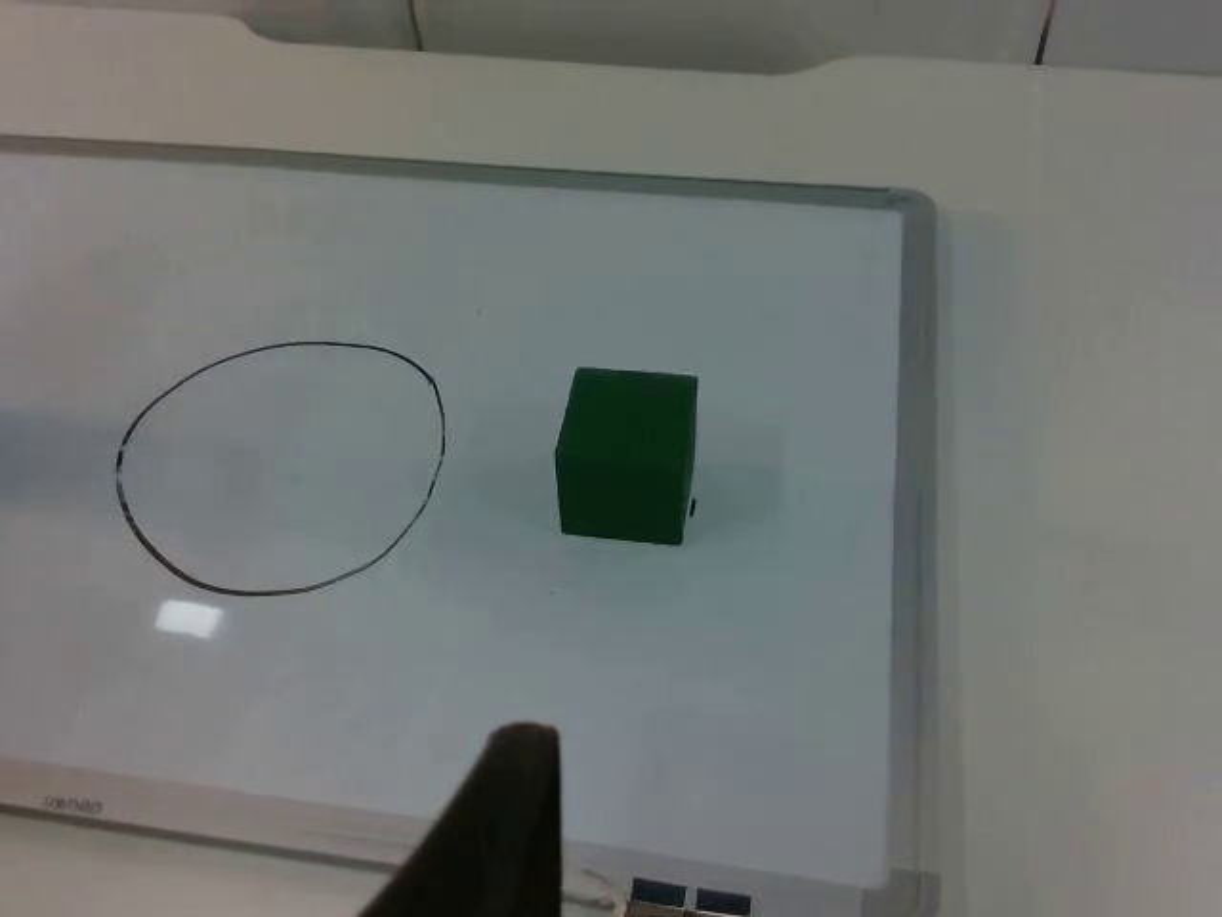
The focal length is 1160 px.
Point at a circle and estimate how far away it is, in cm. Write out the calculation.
Position in the image: (281, 467)
Opposite edges: (117, 469), (438, 469)
Size in the image = 438 − 117 = 321 px
Actual size ≈ 14.1 cm
Depth = focal length × actual size ÷ size in the image = 1160 × 14.1 ÷ 321 = 51.0 cm
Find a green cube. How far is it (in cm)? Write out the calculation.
Position in the image: (627, 455)
Opposite edges: (620, 539), (630, 371)
Size in the image = √((630 − 620)² + (539 − 371)²) = 168 px
Actual size ≈ 6.6 cm
Depth = focal length × actual size ÷ size in the image = 1160 × 6.6 ÷ 168 = 45.6 cm
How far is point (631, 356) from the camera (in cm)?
53.5
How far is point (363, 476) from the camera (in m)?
0.497
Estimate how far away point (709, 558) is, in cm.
45.7
